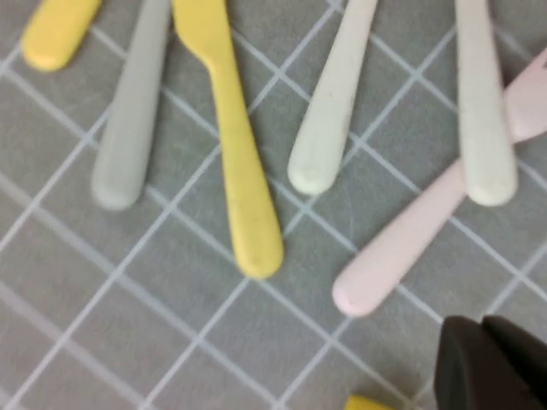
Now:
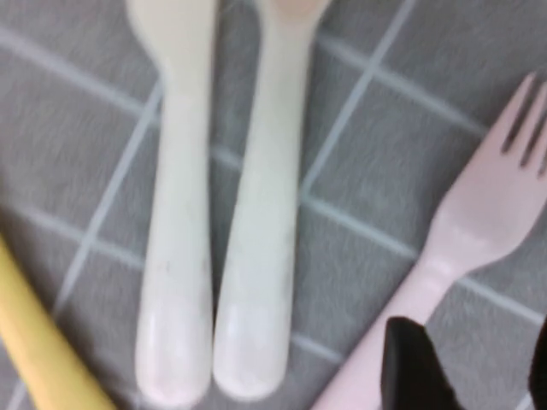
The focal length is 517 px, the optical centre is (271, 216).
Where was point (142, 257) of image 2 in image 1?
[309, 92]
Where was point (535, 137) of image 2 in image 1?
out of view
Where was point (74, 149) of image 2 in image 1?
[288, 14]
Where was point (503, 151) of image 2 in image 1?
[544, 66]
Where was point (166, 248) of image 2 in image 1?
[331, 82]
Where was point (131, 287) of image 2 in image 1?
[297, 110]
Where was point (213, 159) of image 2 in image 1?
[369, 39]
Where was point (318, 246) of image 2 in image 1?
[419, 109]
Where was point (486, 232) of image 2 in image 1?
[528, 112]
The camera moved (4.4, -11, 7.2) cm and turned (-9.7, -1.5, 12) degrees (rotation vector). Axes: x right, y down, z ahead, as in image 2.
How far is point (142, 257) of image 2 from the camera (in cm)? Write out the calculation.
Match in image 1: (309, 92)
Lens distortion: small
With the camera's turn undone = (309, 92) rotated by (9.7, 1.5, -12) degrees = (287, -12)
Parallax in y = -12 - 257 = -269 px
Pixels from centre = -12 - 216 = -228 px
Depth = (focal length * move down - pixels from centre * move ahead) / parallax = (517 * (-11) - (-228) * 7.2) / (-269) = (-5687 - (-1641.6)) / (-269) = -4045.4 / (-269) = 15.0 cm
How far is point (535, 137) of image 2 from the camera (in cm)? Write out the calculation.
Match in image 1: out of view, so can't triangulate
Depth: about 14.2 cm
